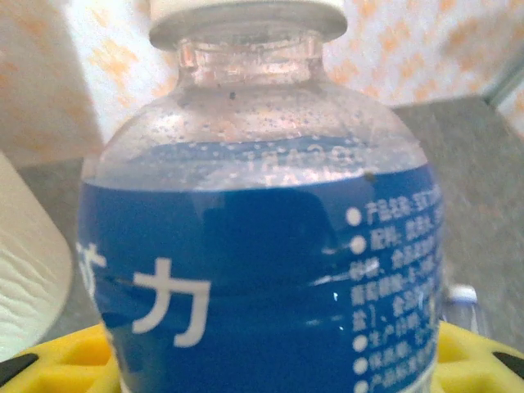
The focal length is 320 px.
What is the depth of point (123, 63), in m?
0.420
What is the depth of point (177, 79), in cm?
46.3
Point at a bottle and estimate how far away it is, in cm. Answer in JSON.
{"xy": [463, 311], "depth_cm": 43.4}
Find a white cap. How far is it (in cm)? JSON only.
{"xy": [461, 292], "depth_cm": 42.7}
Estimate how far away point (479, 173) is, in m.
0.600
